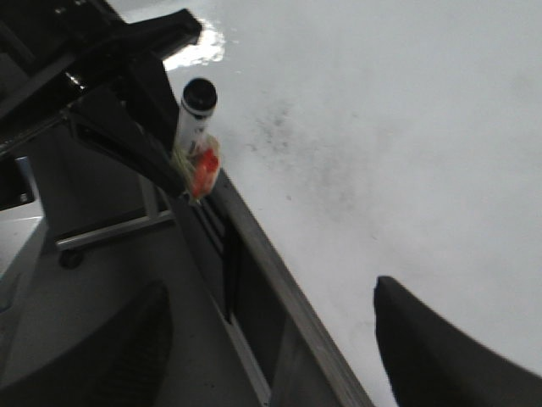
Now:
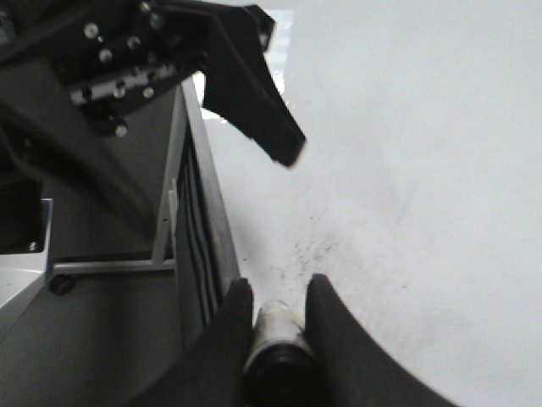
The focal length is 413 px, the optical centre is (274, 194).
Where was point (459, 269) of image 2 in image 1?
[395, 83]
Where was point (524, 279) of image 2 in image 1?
[448, 70]
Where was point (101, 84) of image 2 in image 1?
out of view
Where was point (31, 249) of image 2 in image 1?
[24, 200]
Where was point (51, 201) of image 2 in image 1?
[25, 159]
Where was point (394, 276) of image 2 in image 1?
[344, 111]
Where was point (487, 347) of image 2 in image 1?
[427, 134]
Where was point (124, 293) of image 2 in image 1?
[131, 252]
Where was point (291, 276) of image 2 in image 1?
[261, 146]
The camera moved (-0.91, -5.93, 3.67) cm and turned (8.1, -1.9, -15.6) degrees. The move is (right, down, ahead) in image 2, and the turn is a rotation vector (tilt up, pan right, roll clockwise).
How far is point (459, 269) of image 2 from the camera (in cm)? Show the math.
Match in image 1: (395, 83)
Lens distortion: small
Without the rotation = (395, 83) rotated by (-8.1, 1.9, 15.6) degrees = (424, 180)
Disparity in y = 180 - 269 = -89 px
Pixels from centre = 180 - 194 = -14 px
Depth = (focal length * move down - pixels from centre * move ahead) / disparity = (413 * (-5.93) - (-14) * 3.67) / (-89) = (-2449.09 - (-51.38)) / (-89) = -2397.71 / (-89) = 26.9 cm
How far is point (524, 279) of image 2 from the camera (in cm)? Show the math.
Match in image 1: (448, 70)
Lens distortion: small
Without the rotation = (448, 70) rotated by (-8.1, 1.9, 15.6) degrees = (479, 181)
Disparity in y = 181 - 279 = -98 px
Pixels from centre = 181 - 194 = -13 px
Depth = (focal length * move down - pixels from centre * move ahead) / disparity = (413 * (-5.93) - (-13) * 3.67) / (-98) = (-2449.09 - (-47.71)) / (-98) = -2401.38 / (-98) = 24.5 cm
